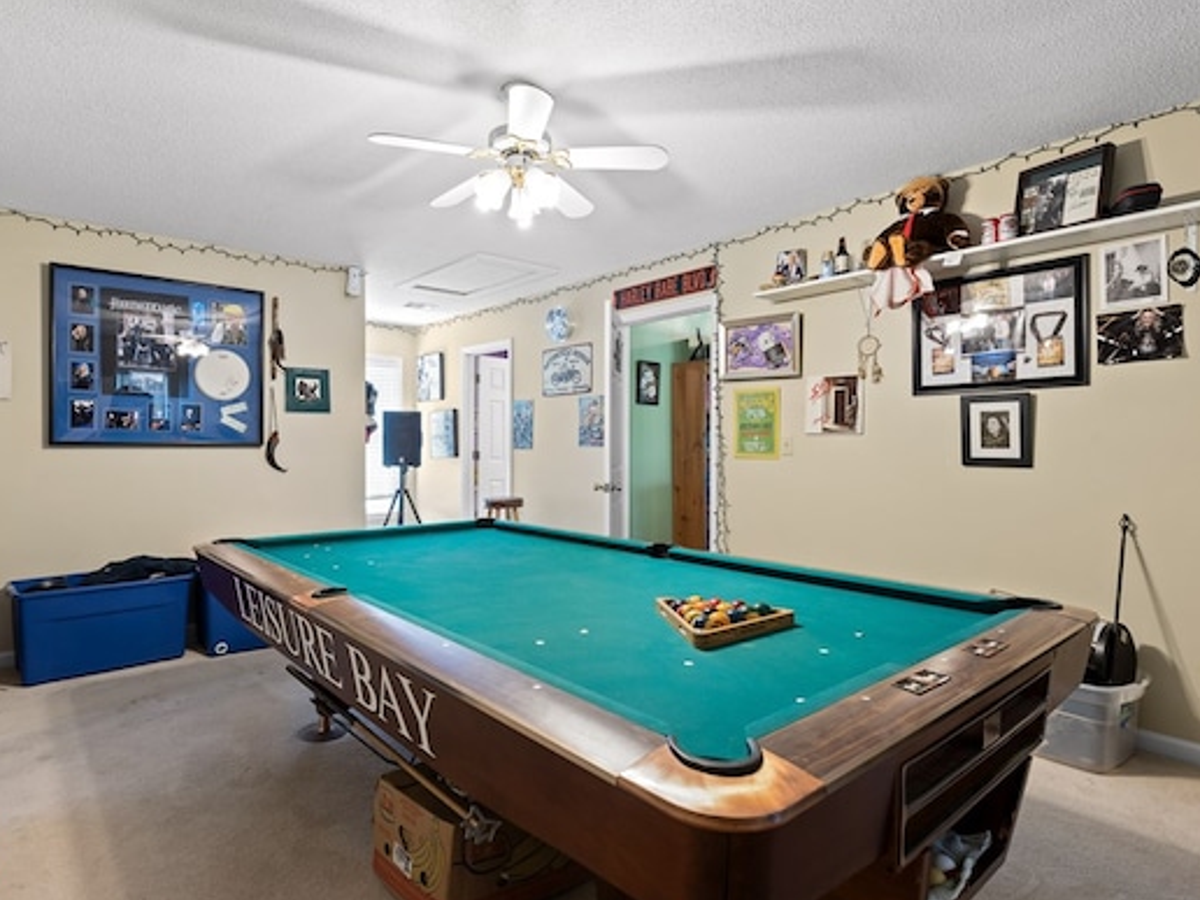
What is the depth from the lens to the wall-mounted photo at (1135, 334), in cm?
232.3
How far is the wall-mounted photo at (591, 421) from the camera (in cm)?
448.8
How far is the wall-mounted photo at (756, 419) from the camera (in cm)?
353.7
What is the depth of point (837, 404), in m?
3.193
